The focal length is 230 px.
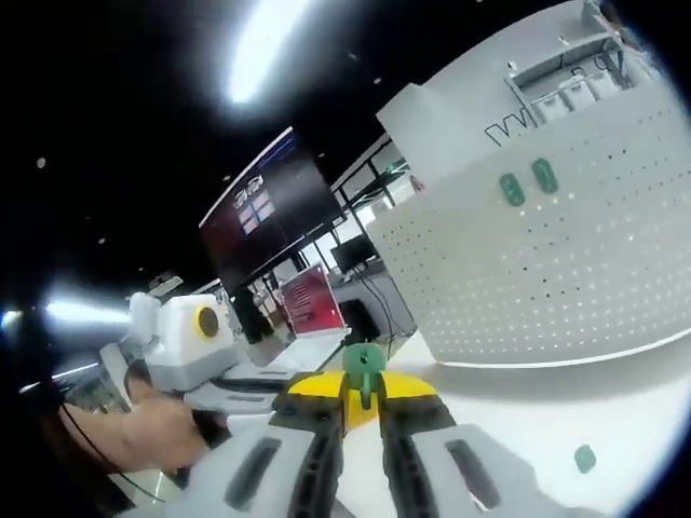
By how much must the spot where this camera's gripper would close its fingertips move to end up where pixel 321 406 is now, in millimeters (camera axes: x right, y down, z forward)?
(-25, -5, -58)

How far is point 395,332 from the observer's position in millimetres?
2646

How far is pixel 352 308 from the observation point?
264.0cm

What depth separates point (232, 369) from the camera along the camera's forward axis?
0.150 metres

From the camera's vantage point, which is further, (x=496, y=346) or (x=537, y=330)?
(x=496, y=346)

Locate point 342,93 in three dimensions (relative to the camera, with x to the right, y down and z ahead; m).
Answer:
(-0.201, -2.033, 2.133)

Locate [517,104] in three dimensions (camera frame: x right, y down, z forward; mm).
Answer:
(1739, -1777, 1574)

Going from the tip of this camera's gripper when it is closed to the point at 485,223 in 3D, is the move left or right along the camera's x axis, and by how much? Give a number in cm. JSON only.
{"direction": "right", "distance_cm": 16.7}

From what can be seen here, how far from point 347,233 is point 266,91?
3831 mm

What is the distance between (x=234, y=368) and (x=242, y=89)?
2364 millimetres

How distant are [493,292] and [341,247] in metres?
2.774

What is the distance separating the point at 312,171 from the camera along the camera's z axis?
604 millimetres

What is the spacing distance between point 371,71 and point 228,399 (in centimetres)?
289.2

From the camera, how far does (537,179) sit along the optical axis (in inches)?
8.05

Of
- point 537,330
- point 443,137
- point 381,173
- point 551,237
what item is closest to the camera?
point 551,237

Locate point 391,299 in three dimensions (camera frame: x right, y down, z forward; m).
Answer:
(0.357, 0.388, 2.548)

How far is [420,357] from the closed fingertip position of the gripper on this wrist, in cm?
51.0

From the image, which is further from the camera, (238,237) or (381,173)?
(381,173)

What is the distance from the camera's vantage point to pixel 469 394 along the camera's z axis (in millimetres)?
351

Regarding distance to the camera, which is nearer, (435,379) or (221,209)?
(435,379)

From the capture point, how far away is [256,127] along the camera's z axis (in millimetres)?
2080

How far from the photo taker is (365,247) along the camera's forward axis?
10.110 ft

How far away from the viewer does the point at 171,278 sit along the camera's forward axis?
4058 mm

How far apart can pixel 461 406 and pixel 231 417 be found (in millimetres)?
397

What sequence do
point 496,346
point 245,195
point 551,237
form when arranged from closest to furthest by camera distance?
1. point 551,237
2. point 496,346
3. point 245,195

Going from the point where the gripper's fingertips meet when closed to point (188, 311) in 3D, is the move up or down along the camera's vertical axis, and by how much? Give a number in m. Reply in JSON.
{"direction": "up", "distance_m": 0.024}

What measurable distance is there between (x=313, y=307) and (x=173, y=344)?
712 millimetres
